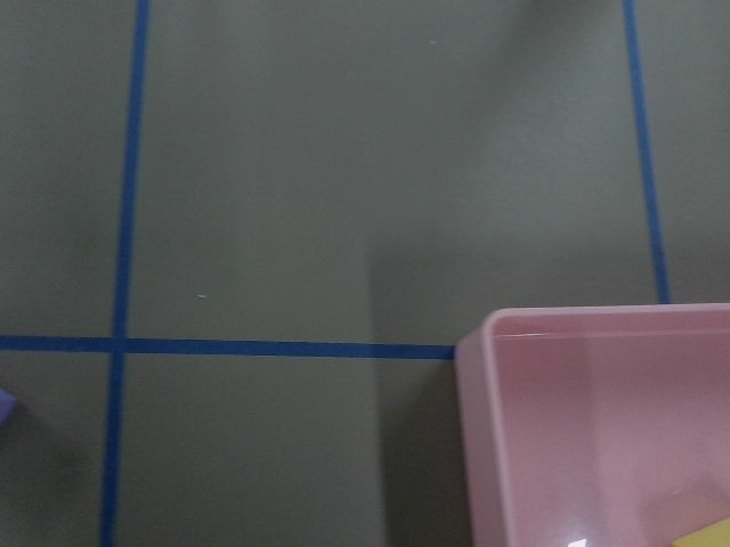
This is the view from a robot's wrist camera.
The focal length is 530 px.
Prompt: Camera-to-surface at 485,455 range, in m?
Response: 0.309m.

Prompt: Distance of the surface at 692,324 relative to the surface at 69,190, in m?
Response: Straight line: 0.456m.

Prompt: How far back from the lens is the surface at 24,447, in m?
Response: 0.356m, roughly.

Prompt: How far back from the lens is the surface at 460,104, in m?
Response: Roughly 0.423m from the viewpoint.

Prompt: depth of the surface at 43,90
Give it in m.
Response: 0.397m, roughly.

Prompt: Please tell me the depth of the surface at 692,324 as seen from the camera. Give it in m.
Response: I'd estimate 0.370m.

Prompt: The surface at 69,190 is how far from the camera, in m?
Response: Around 0.386m.

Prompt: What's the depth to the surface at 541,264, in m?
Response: Roughly 0.406m from the viewpoint.

